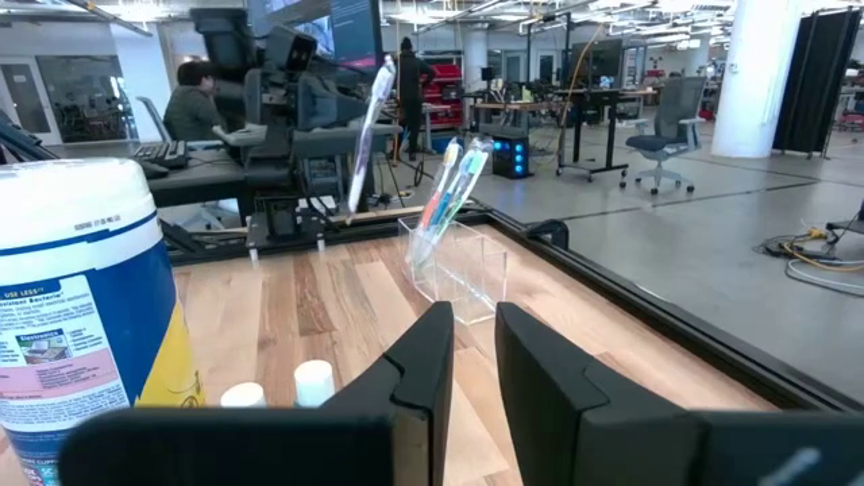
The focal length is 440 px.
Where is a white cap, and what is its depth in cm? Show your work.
Location: (313, 373)
Endpoints: (296, 385), (333, 381)
Size in pixels = sqrt((333 - 296)^2 + (385 - 381)^2) = 37 px
Real size ≈ 2.1 cm
Distance = focal length * real size / size in pixels = 440 * 2.1 / 37 = 25.0 cm
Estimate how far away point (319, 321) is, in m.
0.505
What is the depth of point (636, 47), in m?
5.024
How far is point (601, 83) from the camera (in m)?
4.652
